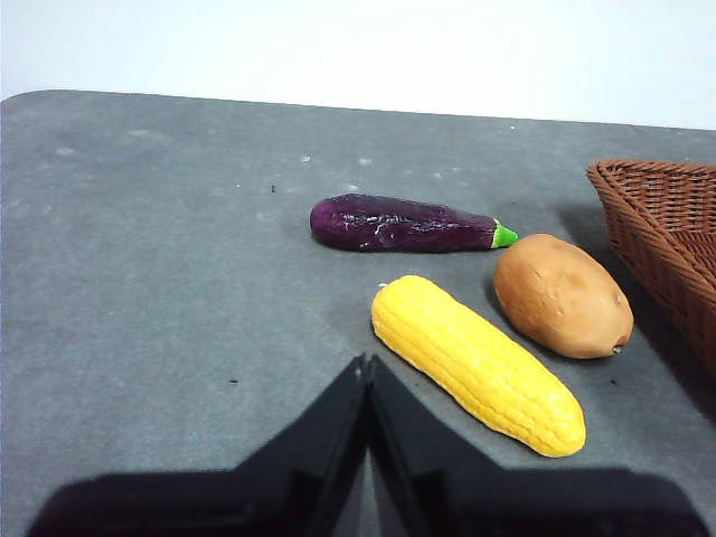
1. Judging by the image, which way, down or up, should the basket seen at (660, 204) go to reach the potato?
down
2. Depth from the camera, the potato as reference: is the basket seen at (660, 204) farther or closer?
farther
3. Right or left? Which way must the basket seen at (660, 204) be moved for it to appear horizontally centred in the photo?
left
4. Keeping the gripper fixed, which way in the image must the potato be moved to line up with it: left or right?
left
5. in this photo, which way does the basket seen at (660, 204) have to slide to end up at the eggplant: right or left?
left
